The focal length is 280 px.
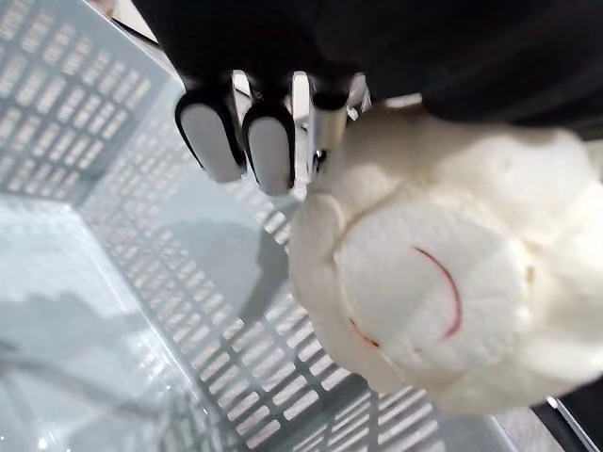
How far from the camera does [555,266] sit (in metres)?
0.06

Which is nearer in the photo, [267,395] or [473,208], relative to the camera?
[473,208]

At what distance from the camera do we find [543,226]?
0.06 meters

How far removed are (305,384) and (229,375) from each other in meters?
0.07

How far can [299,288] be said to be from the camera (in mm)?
92

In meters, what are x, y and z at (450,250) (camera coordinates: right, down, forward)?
(0.034, 0.004, 0.068)

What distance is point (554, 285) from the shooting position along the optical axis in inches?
2.55

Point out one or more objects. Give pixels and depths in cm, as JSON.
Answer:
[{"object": "napa cabbage", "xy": [434, 301], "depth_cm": 7.3}]

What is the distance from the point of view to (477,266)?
0.07m

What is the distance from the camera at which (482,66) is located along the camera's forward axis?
5.0cm

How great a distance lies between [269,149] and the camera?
0.10m

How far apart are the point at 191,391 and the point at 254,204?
0.586 feet

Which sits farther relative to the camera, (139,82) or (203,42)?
(139,82)

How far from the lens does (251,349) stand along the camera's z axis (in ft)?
0.82

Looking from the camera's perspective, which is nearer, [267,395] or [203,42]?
[203,42]

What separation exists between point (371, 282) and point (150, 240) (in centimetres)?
27.6

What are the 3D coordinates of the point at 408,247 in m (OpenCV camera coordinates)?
(0.025, 0.003, 0.072)

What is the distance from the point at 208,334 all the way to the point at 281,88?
23.7cm
